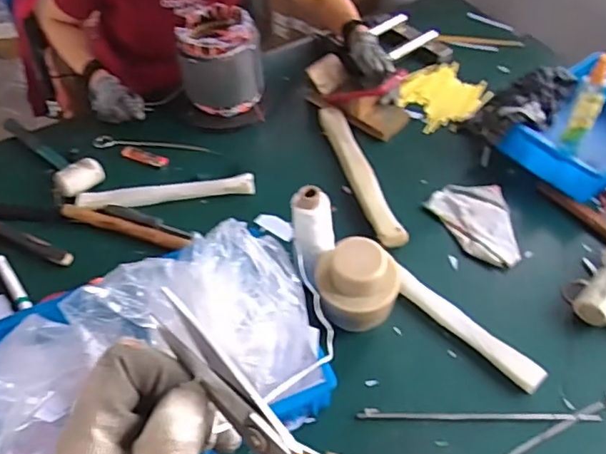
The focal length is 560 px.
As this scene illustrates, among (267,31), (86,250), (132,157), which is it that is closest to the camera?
(86,250)

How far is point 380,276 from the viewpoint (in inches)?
28.91

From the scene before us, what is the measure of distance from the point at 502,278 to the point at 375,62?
481mm

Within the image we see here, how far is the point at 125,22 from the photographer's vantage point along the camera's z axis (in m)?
1.16

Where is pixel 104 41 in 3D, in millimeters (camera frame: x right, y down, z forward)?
(-453, -424, 1278)

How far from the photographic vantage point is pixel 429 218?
943 millimetres

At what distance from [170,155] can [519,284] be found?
0.67 metres

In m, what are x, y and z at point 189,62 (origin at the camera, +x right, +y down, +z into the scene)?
(-0.209, -0.304, 1.031)

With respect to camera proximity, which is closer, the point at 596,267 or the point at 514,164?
the point at 596,267

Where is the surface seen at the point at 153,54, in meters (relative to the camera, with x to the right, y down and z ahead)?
(-0.327, -0.378, 1.225)

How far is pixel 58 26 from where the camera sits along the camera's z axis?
124.4 centimetres

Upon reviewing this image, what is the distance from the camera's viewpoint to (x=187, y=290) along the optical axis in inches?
27.52

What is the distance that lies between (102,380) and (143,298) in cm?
47.0

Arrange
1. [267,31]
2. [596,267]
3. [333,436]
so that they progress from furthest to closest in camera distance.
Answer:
[267,31] → [596,267] → [333,436]

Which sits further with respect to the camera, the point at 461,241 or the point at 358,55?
the point at 358,55

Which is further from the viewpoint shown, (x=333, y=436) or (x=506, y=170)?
(x=506, y=170)

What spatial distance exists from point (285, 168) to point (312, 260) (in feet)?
1.02

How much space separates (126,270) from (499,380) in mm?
519

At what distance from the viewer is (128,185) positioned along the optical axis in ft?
3.43

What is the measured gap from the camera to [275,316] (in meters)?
0.73

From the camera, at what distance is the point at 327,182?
102.9 centimetres

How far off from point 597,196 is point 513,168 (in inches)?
5.73

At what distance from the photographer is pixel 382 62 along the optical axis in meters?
1.08
